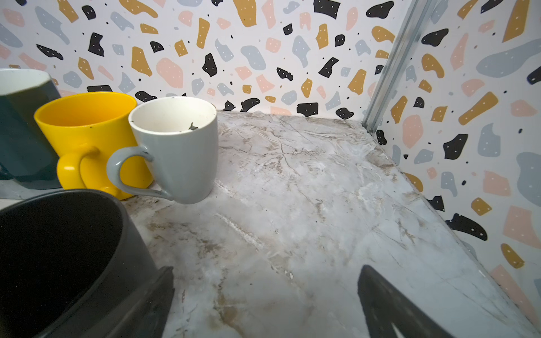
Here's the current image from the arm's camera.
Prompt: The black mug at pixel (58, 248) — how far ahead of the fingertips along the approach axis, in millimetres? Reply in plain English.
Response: To be level with the black mug at pixel (58, 248), the gripper must still advance 30 mm.

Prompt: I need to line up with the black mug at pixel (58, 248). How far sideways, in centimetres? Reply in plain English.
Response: To be in line with the black mug at pixel (58, 248), the fingertips should slide 13.7 cm left.

